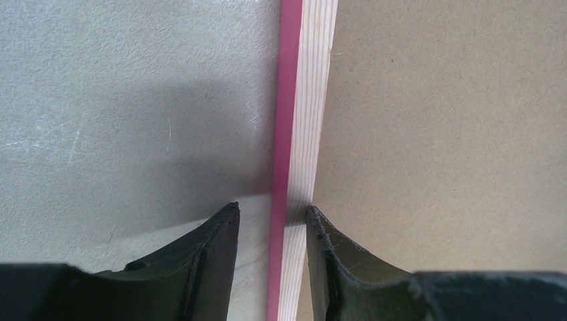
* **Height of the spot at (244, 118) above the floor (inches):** 0.0
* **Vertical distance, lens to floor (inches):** 4.7
